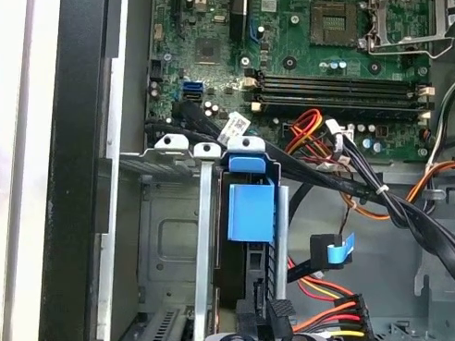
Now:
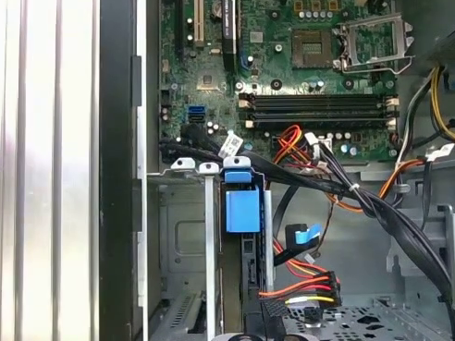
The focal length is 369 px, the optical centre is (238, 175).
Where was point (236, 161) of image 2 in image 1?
[245, 142]
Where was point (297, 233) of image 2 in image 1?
[329, 247]
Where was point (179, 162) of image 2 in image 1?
[167, 139]
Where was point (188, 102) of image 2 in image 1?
[183, 77]
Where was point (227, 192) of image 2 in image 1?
[231, 185]
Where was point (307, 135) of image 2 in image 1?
[329, 122]
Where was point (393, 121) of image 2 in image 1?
[427, 114]
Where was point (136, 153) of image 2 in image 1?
[107, 123]
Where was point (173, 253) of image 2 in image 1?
[154, 258]
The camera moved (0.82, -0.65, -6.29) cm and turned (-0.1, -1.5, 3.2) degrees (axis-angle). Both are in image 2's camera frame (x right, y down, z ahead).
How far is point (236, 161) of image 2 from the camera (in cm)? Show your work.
In image 1: (245, 142)
Lens distortion: small
With the camera's turn undone = (245, 142) rotated by (0.1, 1.5, -3.2) degrees = (253, 141)
Parallax in y = 141 - 161 = -20 px
Pixels from centre = 141 - 175 = -34 px
Depth = (focal length * move down - pixels from centre * move ahead) / parallax = (369 * (-0.65) - (-34) * (-6.29)) / (-20) = (-239.85 - 213.86) / (-20) = -453.71 / (-20) = 22.7 cm
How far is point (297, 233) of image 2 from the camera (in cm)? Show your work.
In image 1: (329, 247)
Lens distortion: small
With the camera's turn undone = (329, 247) rotated by (0.1, 1.5, -3.2) degrees = (343, 241)
Parallax in x = 343 - 297 = 46 px
Pixels from centre = 343 - 238 = 105 px
Depth = (focal length * move right - pixels from centre * move ahead) / parallax = (369 * 0.82 - 105 * (-6.29)) / 46 = (302.58 - (-660.45)) / 46 = 963.03 / 46 = 20.9 cm
